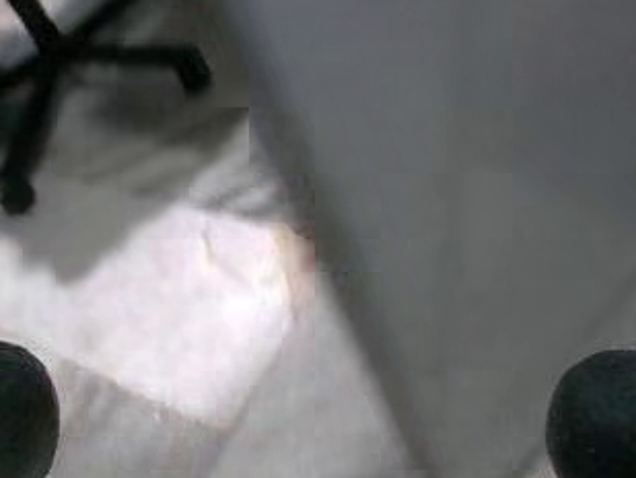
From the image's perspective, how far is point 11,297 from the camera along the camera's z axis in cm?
128.3

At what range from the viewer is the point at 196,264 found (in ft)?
3.84

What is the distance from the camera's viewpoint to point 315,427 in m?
0.94

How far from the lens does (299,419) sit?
0.96 meters

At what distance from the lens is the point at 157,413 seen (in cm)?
103.4

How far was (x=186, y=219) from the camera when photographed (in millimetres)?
1235

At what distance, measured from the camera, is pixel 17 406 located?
3.46 inches

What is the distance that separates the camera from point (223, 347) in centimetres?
106.2

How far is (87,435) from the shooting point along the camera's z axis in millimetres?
1051
